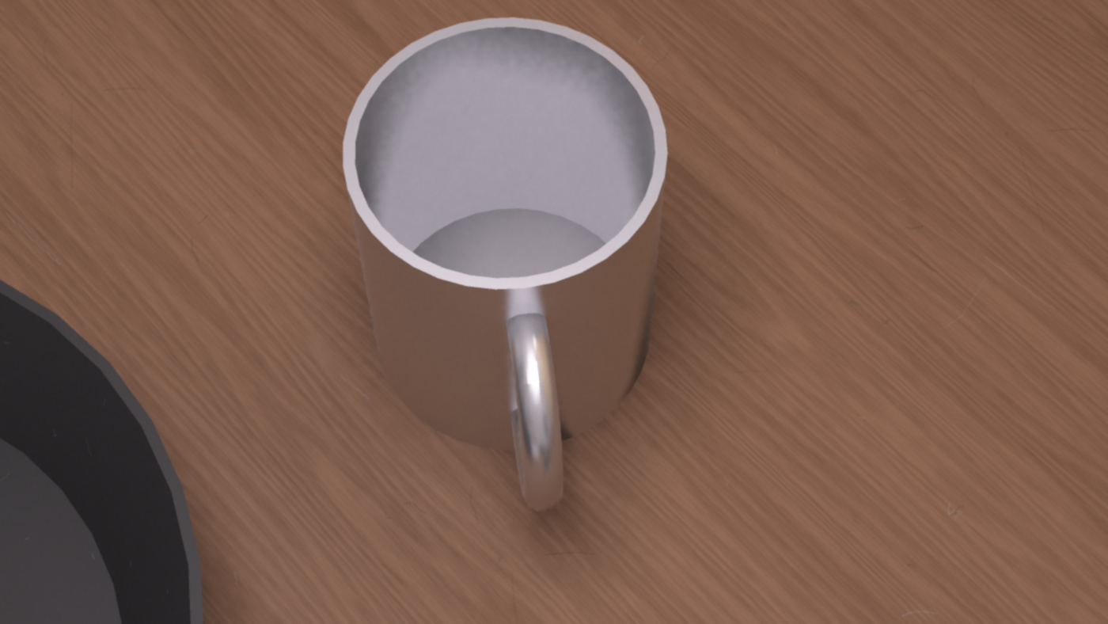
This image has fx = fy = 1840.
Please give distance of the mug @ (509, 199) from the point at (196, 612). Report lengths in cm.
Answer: 16cm.
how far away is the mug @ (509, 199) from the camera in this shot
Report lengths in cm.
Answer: 55cm.
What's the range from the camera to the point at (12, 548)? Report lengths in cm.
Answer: 50cm.
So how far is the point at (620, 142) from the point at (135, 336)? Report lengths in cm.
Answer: 15cm.
